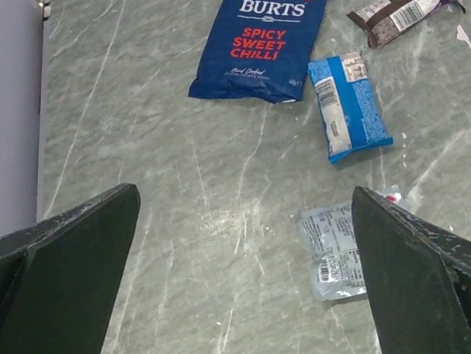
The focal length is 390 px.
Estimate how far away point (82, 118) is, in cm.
47.8
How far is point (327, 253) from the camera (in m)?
0.339
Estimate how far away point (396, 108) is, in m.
0.401
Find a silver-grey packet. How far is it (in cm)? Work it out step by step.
Pixel: (330, 251)
Opposite edges: (323, 207), (340, 298)
Size in the image = √((340 − 323)² + (298 − 207)²) = 93 px
Actual size ≈ 8.1 cm
Depth = focal length × actual size / size in the image = 390 × 8.1 / 93 = 34.0 cm
